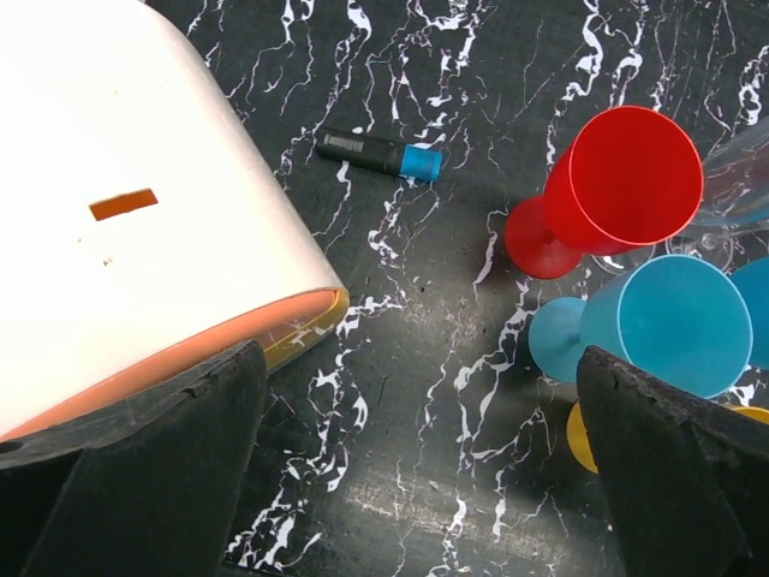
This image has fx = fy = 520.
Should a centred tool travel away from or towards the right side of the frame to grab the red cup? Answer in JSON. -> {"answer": "towards"}
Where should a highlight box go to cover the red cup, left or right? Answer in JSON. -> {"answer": "right"}
